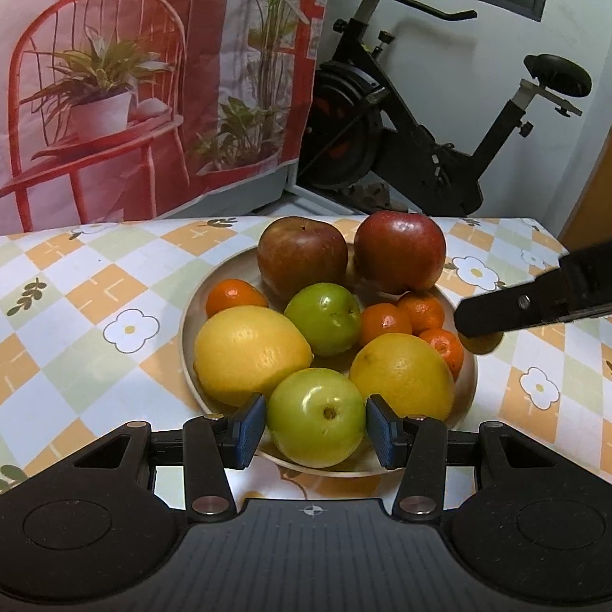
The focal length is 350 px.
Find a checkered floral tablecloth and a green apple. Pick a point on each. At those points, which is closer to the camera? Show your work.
Checkered floral tablecloth: at (61, 329), depth ≈ 21.8 cm
Green apple: at (316, 414), depth ≈ 14.0 cm
Depths: 14.0 < 21.8
Answer: green apple
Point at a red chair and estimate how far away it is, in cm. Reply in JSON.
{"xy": [111, 148], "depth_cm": 58.7}
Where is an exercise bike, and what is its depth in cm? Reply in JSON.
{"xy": [414, 137], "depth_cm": 87.3}
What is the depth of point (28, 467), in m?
0.145
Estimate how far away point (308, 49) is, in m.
0.851
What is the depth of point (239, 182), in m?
1.005
